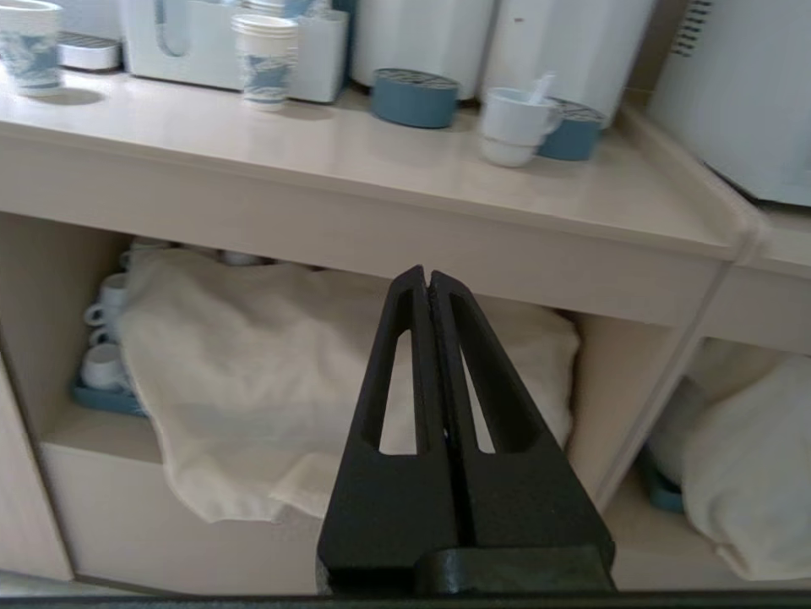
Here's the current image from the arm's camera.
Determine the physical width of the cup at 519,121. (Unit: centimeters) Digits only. 7.5
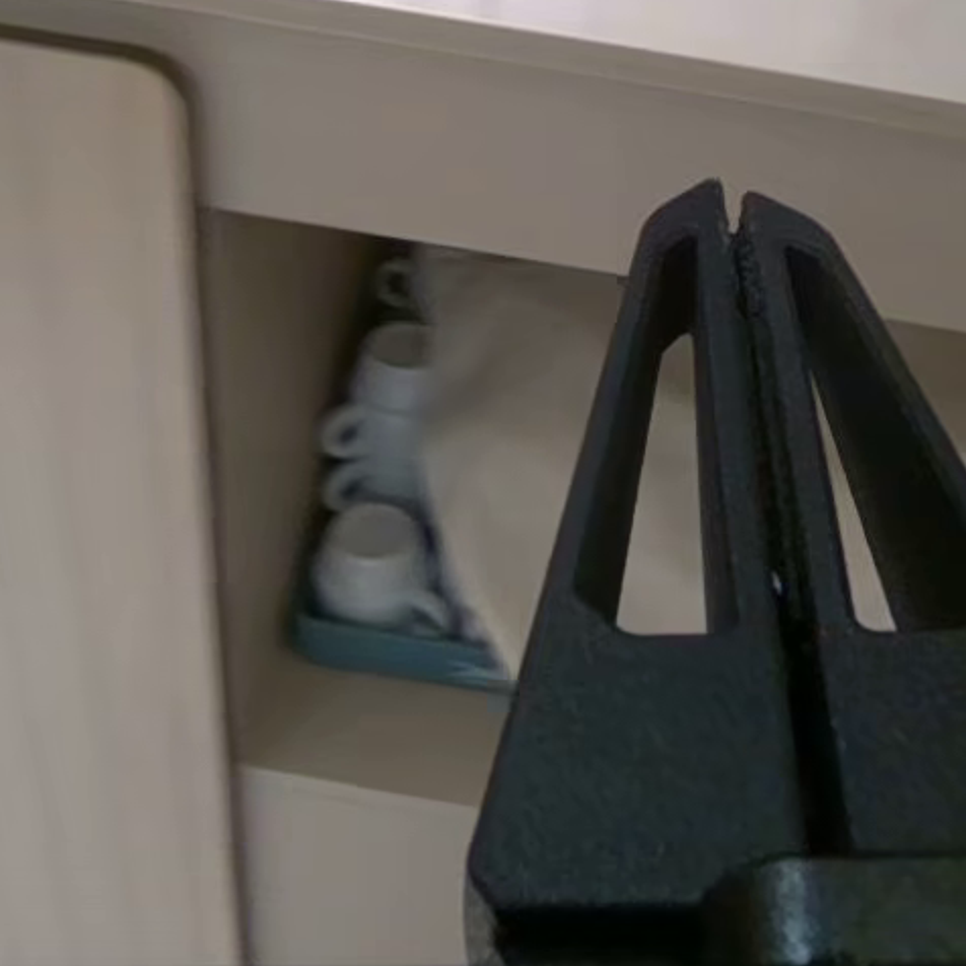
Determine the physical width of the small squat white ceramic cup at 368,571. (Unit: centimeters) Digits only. 7.5
